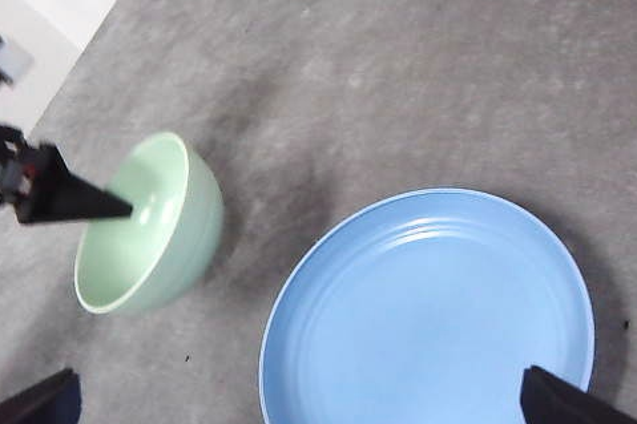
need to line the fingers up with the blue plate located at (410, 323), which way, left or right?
right

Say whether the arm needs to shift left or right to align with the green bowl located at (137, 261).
left

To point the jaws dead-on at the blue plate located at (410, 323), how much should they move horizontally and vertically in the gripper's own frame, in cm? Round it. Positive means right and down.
[7, 11]

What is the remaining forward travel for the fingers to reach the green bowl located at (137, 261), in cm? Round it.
34

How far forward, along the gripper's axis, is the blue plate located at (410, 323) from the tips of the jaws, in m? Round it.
0.22

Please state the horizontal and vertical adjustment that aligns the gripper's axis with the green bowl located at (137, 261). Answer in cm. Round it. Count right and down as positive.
[-13, 12]

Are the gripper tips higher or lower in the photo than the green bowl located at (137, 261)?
lower

